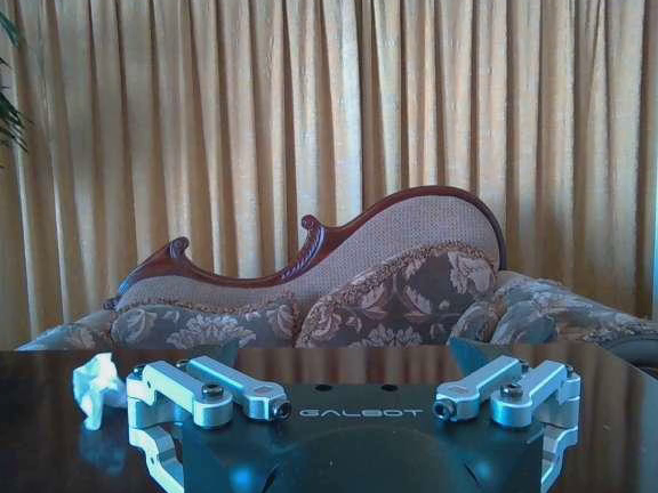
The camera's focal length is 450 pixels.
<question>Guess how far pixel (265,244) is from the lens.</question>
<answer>Approx. 2.43m</answer>
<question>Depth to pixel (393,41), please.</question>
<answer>Approx. 2.32m</answer>
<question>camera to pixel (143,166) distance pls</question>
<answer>Approx. 2.41m</answer>
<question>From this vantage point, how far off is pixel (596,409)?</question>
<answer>Approx. 0.49m</answer>
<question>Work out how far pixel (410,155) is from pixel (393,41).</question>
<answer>Approx. 0.60m</answer>
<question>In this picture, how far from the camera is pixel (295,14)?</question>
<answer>Approx. 2.30m</answer>
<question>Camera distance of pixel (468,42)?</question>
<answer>Approx. 2.33m</answer>
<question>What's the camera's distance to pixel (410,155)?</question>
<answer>Approx. 2.42m</answer>
